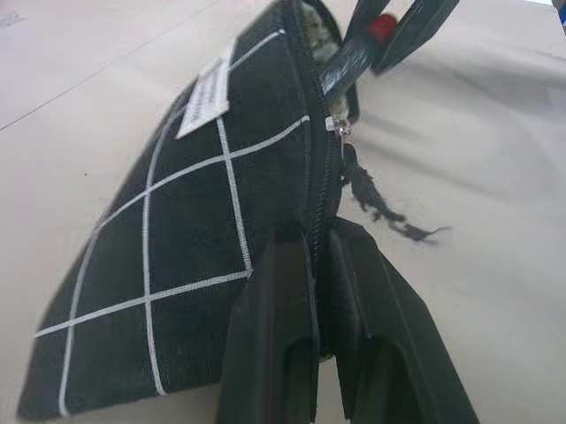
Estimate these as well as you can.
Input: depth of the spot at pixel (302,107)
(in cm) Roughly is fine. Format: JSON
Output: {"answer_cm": 11}
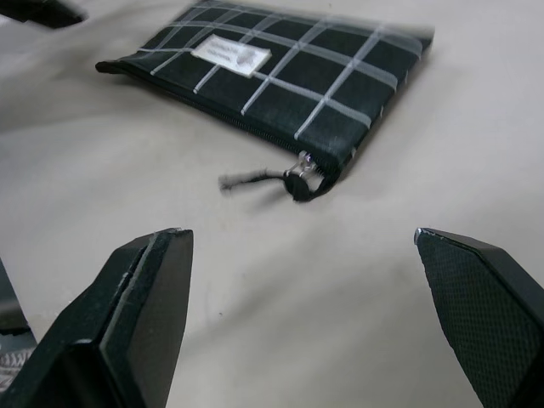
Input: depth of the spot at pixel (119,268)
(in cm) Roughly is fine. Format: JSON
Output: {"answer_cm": 7}
